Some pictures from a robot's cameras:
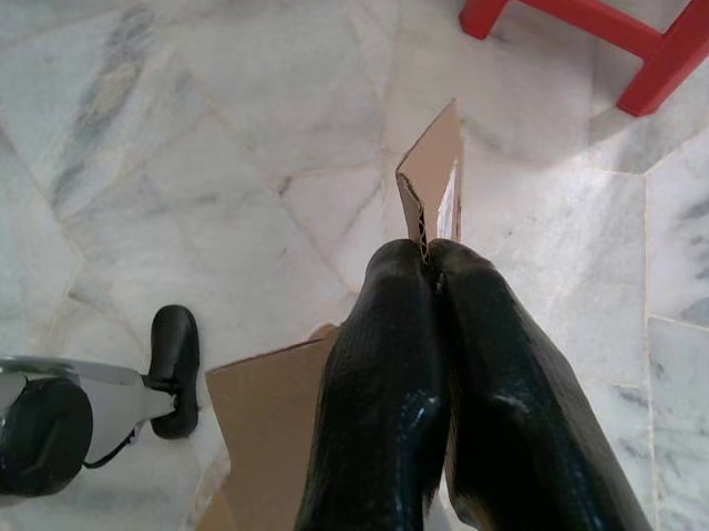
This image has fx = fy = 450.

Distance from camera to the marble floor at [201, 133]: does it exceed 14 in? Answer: yep
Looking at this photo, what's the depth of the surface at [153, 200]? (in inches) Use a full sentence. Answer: The surface at [153, 200] sits 28.7 in from the camera.
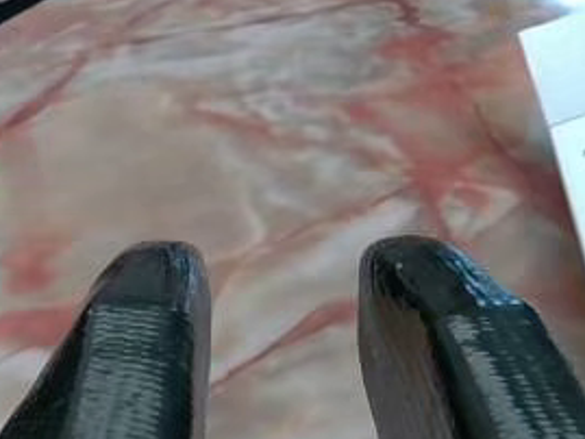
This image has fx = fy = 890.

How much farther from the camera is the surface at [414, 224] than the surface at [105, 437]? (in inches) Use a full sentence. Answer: Depth-wise, the surface at [414, 224] exceeds the surface at [105, 437] by 11.0 in.
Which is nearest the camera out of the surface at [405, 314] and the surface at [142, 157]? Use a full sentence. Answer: Of the surface at [405, 314] and the surface at [142, 157], the one in front from the camera's view is the surface at [405, 314].
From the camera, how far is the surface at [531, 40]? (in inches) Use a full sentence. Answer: From the viewpoint of this photo, the surface at [531, 40] is 15.5 in away.
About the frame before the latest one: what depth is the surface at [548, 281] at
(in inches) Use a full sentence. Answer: The camera is separated from the surface at [548, 281] by 27.4 in.
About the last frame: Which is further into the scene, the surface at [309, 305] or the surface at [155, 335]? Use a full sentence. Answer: Between the surface at [309, 305] and the surface at [155, 335], the object deeper in the scene is the surface at [309, 305].
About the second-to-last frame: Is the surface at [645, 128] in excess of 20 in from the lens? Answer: yep
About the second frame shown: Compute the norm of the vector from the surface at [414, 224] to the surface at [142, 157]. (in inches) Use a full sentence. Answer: The vector from the surface at [414, 224] to the surface at [142, 157] has a length of 6.1 in.
